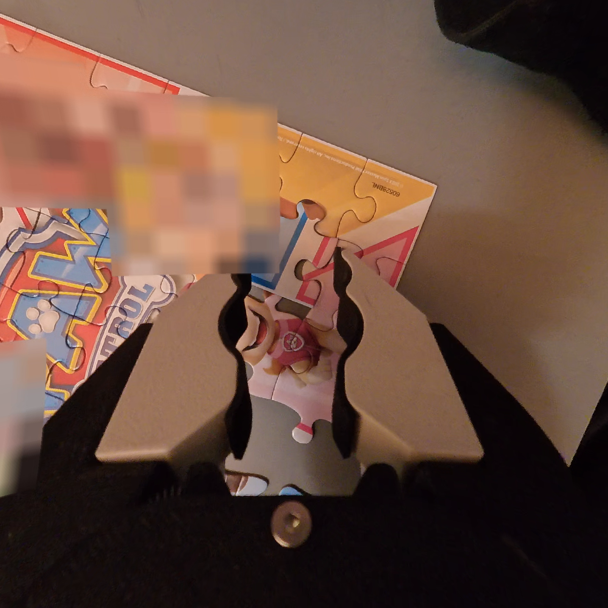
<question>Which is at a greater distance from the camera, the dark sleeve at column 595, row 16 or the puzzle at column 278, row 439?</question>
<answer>the puzzle</answer>
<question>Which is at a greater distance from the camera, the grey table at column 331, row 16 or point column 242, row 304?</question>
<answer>the grey table at column 331, row 16</answer>
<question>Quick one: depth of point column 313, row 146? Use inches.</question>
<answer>Approximately 6.0 inches.</answer>
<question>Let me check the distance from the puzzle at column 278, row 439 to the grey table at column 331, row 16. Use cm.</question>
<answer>~19.3 centimetres</answer>
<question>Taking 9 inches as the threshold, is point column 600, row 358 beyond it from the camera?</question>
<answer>No.</answer>
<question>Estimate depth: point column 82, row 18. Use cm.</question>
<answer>Approximately 15.0 centimetres.</answer>
